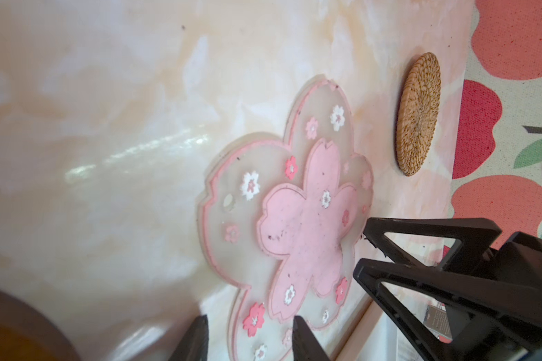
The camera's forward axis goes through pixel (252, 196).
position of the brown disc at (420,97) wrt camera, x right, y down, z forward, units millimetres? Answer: (162, -86, 219)
